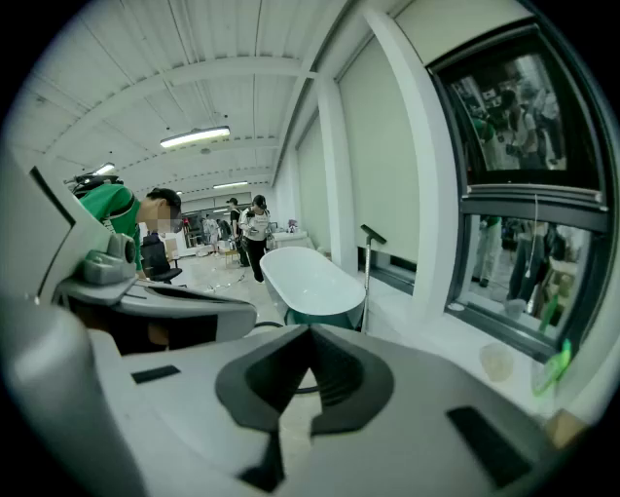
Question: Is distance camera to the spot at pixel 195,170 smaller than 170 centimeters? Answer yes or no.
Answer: No.

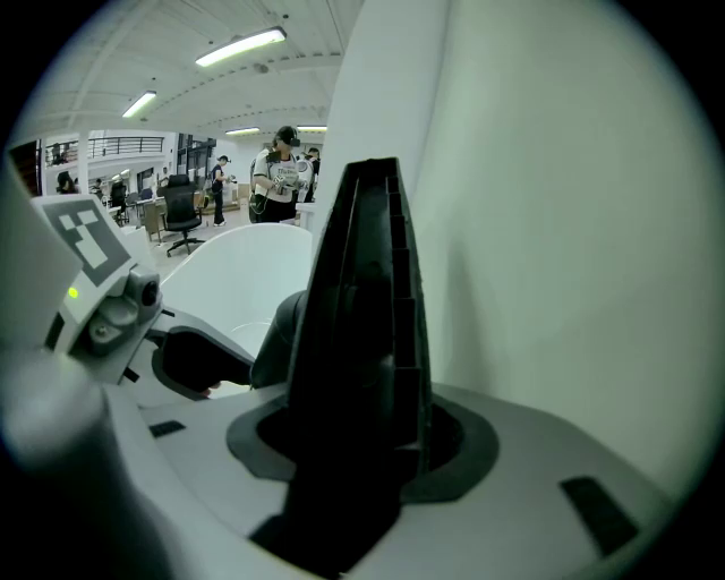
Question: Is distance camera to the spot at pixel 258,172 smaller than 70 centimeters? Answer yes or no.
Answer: No.

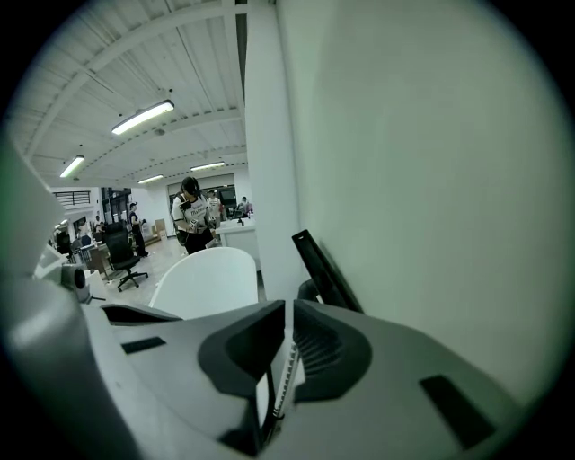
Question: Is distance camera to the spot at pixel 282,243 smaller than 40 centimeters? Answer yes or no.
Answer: No.

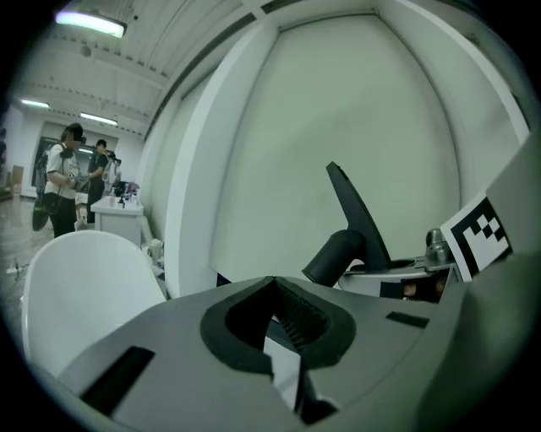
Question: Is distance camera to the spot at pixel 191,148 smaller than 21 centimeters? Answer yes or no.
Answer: No.

